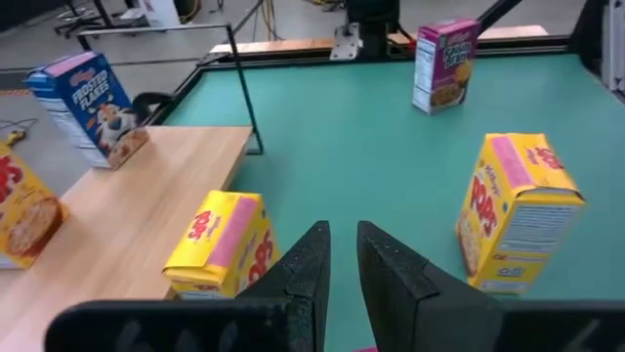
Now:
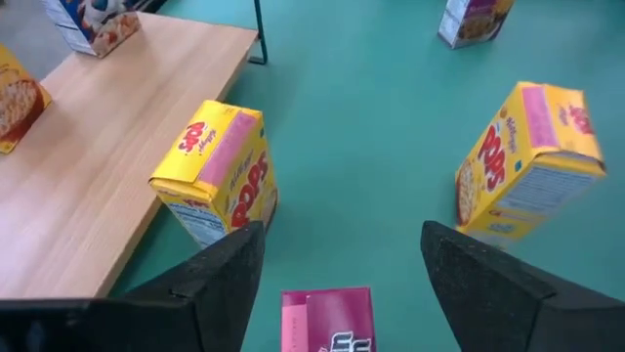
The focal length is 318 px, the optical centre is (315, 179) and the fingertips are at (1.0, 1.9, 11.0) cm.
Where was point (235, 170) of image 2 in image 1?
[242, 251]
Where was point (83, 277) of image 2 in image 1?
out of view
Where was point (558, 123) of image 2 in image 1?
[529, 163]
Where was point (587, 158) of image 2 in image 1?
[563, 191]
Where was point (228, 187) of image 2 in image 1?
[236, 267]
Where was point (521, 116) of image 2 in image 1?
[497, 163]
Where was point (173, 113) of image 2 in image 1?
[180, 210]
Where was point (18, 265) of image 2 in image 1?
out of view
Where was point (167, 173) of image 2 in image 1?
[179, 262]
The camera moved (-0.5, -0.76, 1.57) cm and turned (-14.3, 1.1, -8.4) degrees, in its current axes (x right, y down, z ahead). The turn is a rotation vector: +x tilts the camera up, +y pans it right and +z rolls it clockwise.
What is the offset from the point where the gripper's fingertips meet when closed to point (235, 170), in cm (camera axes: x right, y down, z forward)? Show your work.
In image 1: (242, 251)
Lens distortion: small
Without the rotation = (242, 251) rotated by (14.3, -1.1, 8.4) degrees = (233, 159)
Disparity in y = 159 − 170 = -11 px
Pixels from centre = 159 − 179 = -20 px
Depth = (focal length × move down − pixels from centre × move ahead) / disparity = (318 × (-0.76) − (-20) × 1.57) / (-11) = (-241.68 − (-31.4)) / (-11) = -210.28 / (-11) = 19.1 cm
Right of the camera = (x − centre x) × depth / focal length = (235 − 315) × 19.1 / 318 = -4.8 cm
Down from the camera = (y − centre y) × depth / focal length = (170 − 179) × 19.1 / 318 = -0.5 cm
From the fingertips = (right, down, depth) − fingertips = (-4.8, -0.5, 19.1) − (1.0, 1.9, 11.0) = (-5.8, -2.4, 8.1) cm
Would the fingertips close on that exact spot? no
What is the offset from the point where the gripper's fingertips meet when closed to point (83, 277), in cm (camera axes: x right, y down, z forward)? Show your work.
In image 1: out of view, so can't triangulate
Depth by eye ≈ 22.6 cm
Right of the camera ≈ -16.7 cm
Down from the camera ≈ 7.1 cm
From the fingertips = (right, down, depth) − fingertips = (-16.7, 7.1, 22.6) − (1.0, 1.9, 11.0) = (-17.7, 5.2, 11.6) cm
Would the fingertips close on that exact spot? no
